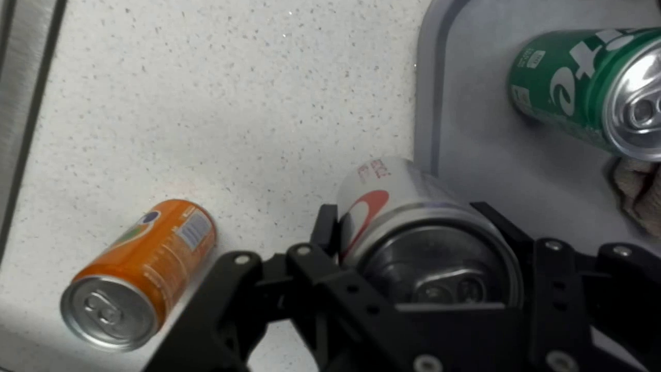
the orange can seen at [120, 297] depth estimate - 8.2 inches
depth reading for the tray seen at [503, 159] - 10.9 inches
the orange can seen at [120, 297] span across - 2.2 inches
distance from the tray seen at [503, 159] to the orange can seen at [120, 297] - 10.4 inches
